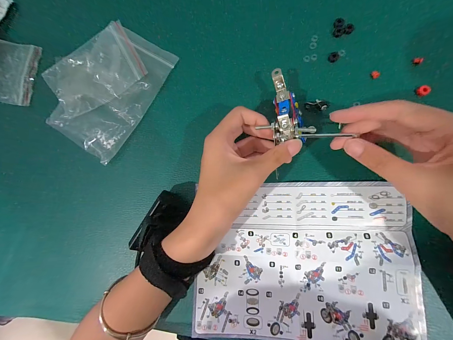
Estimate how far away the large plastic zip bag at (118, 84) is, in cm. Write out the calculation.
Edges: (138, 35), (64, 135)
Physical size ~ 16.3 cm
Size in the image = sqrt((138 - 64)**2 + (135 - 35)**2) = 124 px
Focal length ~ 200 px
Depth = focal length * physical size / size in the image = 200 * 16.3 / 124 = 26.3 cm
